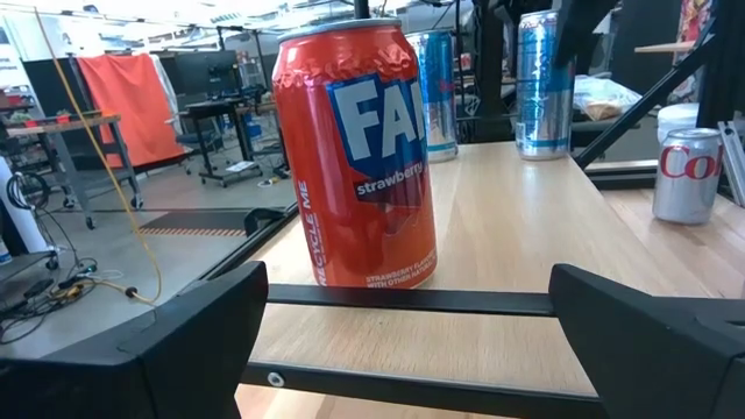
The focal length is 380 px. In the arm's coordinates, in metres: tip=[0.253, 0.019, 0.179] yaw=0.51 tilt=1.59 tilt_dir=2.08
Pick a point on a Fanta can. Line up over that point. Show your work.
Fanta can: pixel (354, 151)
Where the gripper would land: (422, 405)
Error right in the image ≈ -0.016 m
Error up in the image ≈ 0.055 m
Image right, in the arm's axes = (cos(yaw), sin(yaw)) = (cos(0.51), sin(0.51)) = (0.873, 0.488)
Image up, in the arm's axes = (-sin(yaw), cos(yaw)) = (-0.488, 0.873)
Move = error right × image right + error up × image up = -0.016 × (0.873, 0.488) + 0.055 × (-0.488, 0.873) = (-0.041, 0.040) m
Target = tip + move = (0.253, 0.019) + (-0.041, 0.040) = (0.212, 0.059) m
Distance to move = √((-0.041)² + 0.040²) = 0.057 m
Lined up before the move (within 0.02 m)? 0.057 ≥ 0.02, so no
